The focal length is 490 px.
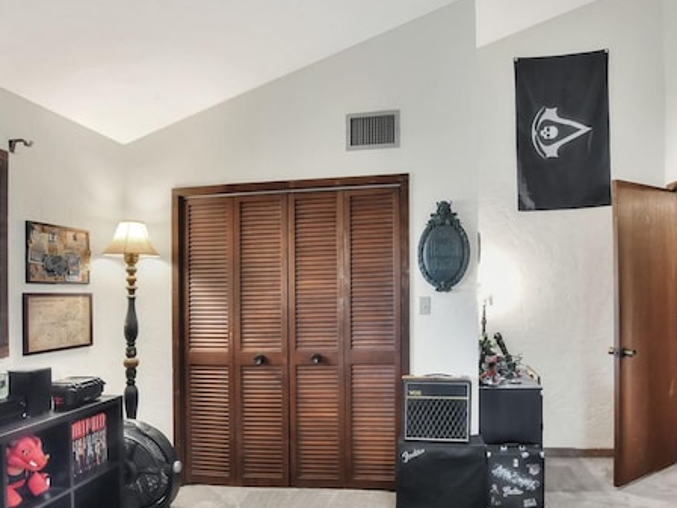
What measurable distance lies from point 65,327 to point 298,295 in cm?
139

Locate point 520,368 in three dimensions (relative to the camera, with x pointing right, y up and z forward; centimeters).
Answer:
(139, -87, 367)

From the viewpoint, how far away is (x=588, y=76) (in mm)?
3881

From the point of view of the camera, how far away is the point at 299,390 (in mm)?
3234

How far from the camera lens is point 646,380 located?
3350mm

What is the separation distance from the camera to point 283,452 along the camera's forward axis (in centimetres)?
323

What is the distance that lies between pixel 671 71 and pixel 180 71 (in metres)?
3.50

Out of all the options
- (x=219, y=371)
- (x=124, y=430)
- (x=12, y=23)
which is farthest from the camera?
(x=219, y=371)

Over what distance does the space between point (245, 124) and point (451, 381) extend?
84.6 inches

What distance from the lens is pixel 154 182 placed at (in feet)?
11.5

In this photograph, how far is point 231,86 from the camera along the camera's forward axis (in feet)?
10.9

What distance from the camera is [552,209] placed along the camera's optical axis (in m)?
3.92

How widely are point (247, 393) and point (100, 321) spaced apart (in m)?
1.06

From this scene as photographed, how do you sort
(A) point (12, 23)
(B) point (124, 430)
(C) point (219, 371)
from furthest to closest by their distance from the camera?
(C) point (219, 371) > (B) point (124, 430) > (A) point (12, 23)

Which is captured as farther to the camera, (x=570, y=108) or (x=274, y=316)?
(x=570, y=108)

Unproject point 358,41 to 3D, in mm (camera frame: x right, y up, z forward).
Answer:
(136, 1363, 3229)

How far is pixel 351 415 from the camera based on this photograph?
3.15m

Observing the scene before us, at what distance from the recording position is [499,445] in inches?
115

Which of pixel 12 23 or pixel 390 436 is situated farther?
pixel 390 436

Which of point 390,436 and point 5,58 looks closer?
point 5,58

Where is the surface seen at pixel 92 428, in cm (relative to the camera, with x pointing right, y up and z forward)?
(-131, -93, 262)

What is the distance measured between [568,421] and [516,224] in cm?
164

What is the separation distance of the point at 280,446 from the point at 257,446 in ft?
0.53
